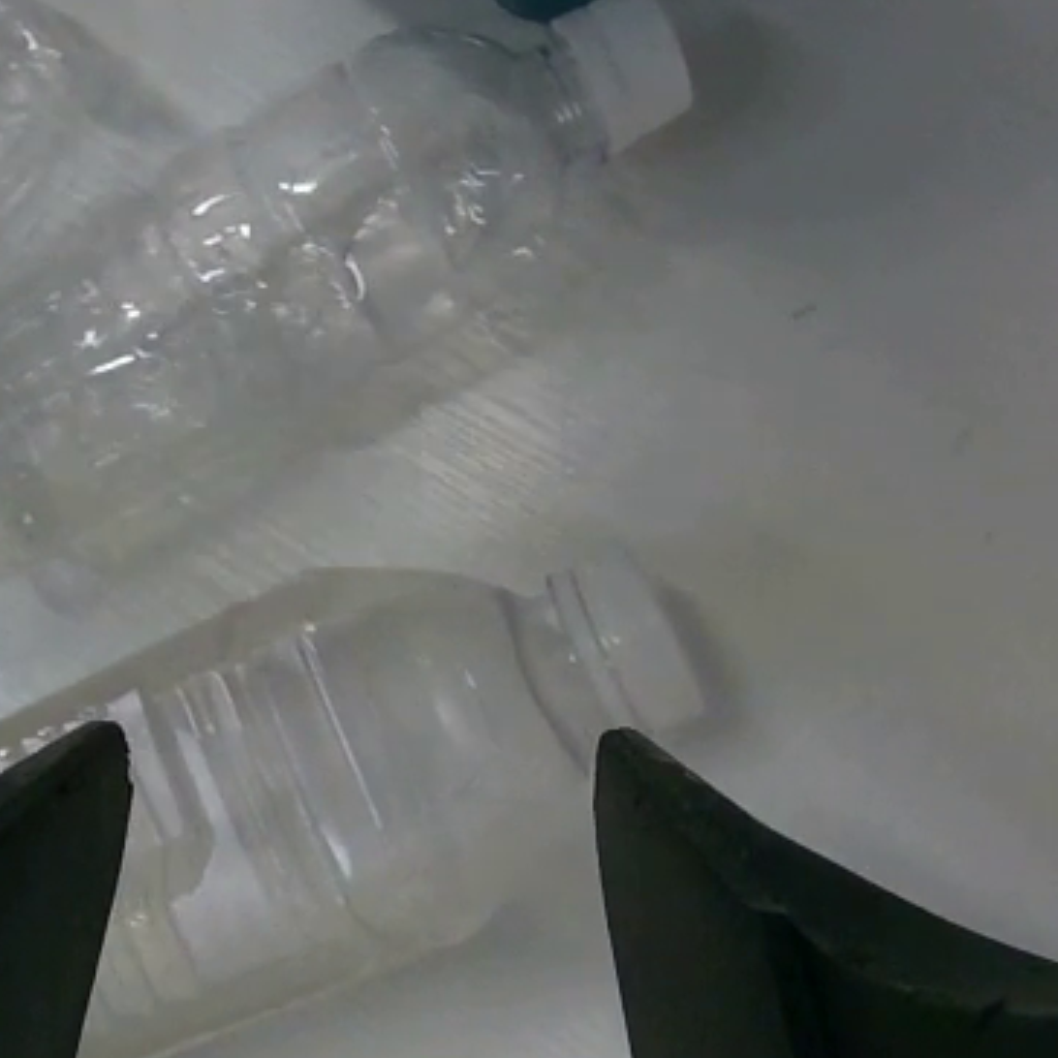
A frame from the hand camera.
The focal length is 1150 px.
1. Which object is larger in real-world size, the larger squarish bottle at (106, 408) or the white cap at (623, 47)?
the larger squarish bottle
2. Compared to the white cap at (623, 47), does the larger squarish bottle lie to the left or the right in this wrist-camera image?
left
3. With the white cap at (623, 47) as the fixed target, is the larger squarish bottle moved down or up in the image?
up
